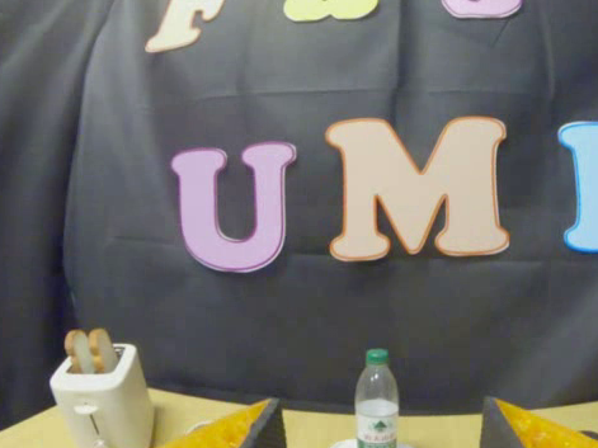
**How far is pixel [92, 262] from where the picture was taken (cm)?**
approximately 101.5cm

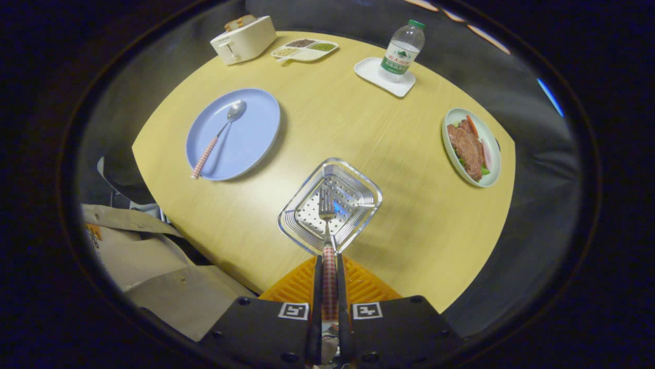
**How far is the blue plate located at [256, 132] from where the picture was taken (cm)?**
approximately 29.0cm

